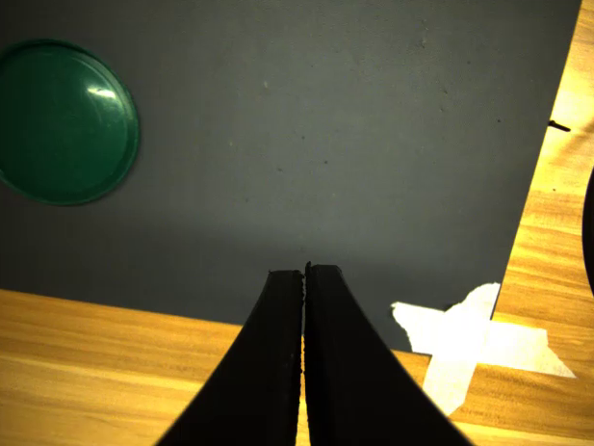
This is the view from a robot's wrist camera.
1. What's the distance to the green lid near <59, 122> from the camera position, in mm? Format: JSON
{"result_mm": 311}
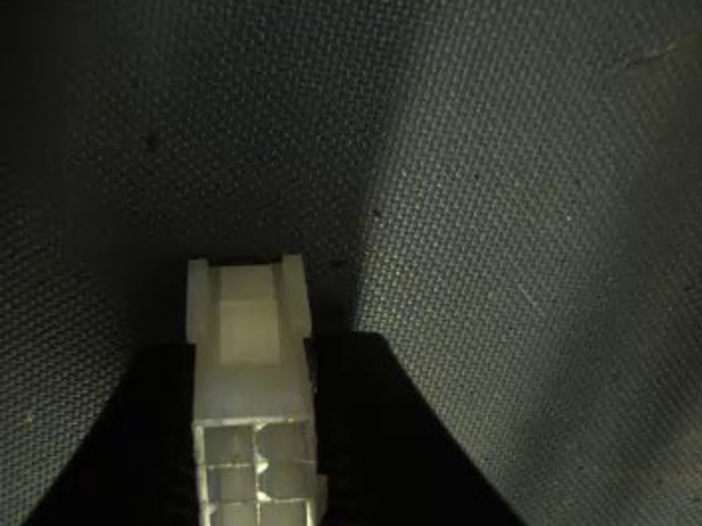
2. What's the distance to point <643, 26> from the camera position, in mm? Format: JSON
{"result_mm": 125}
